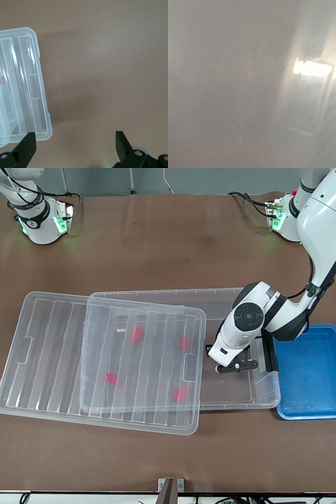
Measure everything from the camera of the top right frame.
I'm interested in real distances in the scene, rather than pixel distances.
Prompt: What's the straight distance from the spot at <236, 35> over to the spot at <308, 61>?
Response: 46 mm

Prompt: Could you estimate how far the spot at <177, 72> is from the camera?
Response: 183 mm

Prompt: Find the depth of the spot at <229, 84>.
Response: 186 mm

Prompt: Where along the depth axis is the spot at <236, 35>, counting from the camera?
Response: 186 mm

